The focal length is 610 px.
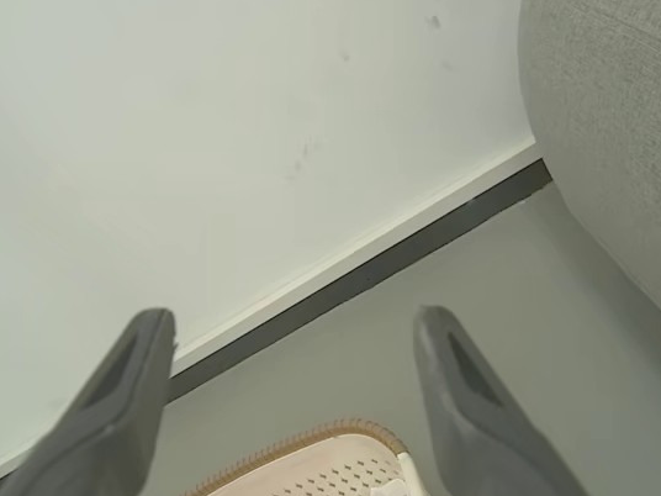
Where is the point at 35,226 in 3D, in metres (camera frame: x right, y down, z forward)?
(-0.333, -0.025, 0.682)

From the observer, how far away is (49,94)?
0.61 meters

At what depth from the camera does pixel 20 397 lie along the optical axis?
0.82 m

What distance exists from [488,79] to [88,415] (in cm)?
64.0

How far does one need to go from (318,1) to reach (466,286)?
34.1 centimetres

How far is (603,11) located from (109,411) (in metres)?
0.35

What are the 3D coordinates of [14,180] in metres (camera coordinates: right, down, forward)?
(-0.338, -0.073, 0.650)

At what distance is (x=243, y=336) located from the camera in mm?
801

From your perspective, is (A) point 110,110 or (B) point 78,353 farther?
(B) point 78,353

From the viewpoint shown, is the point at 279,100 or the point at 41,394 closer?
the point at 279,100

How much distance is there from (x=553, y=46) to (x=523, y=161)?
1.028ft

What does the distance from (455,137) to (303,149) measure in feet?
0.55

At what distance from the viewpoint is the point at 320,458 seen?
51.6cm

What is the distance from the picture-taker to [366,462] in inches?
20.04

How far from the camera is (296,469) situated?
1.718 ft

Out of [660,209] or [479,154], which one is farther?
[479,154]

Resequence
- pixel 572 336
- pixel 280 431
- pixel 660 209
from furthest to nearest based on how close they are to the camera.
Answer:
pixel 280 431 → pixel 572 336 → pixel 660 209

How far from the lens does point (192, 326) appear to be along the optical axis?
0.79 meters

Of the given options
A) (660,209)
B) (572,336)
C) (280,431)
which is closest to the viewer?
(660,209)

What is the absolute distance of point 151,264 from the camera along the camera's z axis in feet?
2.39

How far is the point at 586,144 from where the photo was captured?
0.39 metres

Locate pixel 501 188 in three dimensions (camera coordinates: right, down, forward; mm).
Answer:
(201, -70, 724)

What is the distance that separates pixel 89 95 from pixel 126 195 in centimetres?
11.3
